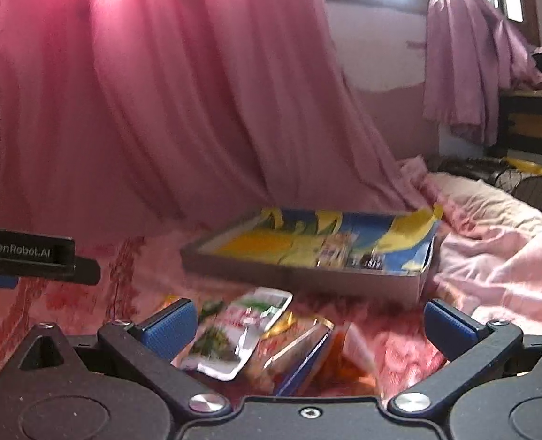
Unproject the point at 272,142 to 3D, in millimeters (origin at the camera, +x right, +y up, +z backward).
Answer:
(3, 179, -802)

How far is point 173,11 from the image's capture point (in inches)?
27.36

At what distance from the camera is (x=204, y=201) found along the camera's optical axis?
2.583 feet

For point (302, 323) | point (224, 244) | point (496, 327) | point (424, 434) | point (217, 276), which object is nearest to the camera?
point (424, 434)

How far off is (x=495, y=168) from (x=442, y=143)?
288mm

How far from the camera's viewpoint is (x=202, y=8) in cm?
71.5

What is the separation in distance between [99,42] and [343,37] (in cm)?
61.7

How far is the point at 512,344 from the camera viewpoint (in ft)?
0.23

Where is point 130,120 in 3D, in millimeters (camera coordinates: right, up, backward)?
(-306, 211, -694)

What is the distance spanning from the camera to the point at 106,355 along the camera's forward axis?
0.08m

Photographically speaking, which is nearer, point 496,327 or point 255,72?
point 496,327

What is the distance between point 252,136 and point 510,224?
557 mm

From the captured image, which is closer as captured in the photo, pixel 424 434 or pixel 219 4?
pixel 424 434

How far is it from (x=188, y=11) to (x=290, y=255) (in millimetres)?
621

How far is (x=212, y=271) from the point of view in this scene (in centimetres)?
51.1

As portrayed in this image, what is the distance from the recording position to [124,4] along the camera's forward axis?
1.968ft

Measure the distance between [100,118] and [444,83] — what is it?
924 mm

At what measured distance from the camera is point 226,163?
799 millimetres

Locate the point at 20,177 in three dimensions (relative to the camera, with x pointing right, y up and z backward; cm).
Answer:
(-55.9, 9.2, -62.9)

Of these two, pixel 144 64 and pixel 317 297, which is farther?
pixel 144 64

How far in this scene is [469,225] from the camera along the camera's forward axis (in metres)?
0.54

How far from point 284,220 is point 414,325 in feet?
1.26

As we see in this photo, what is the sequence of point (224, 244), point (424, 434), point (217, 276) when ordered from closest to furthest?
point (424, 434) < point (217, 276) < point (224, 244)
